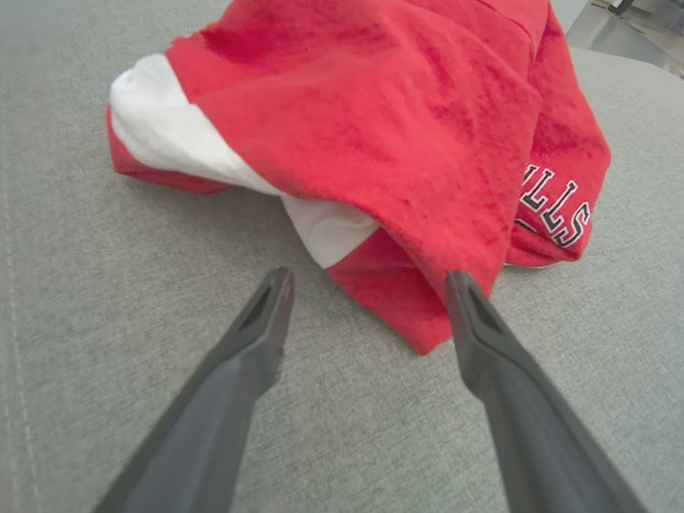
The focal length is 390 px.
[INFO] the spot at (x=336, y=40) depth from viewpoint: 14.4 cm
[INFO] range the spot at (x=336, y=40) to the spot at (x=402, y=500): 16.7 cm
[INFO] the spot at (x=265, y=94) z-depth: 12.6 cm
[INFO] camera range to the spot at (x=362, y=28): 13.8 cm
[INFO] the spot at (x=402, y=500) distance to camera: 12.9 cm
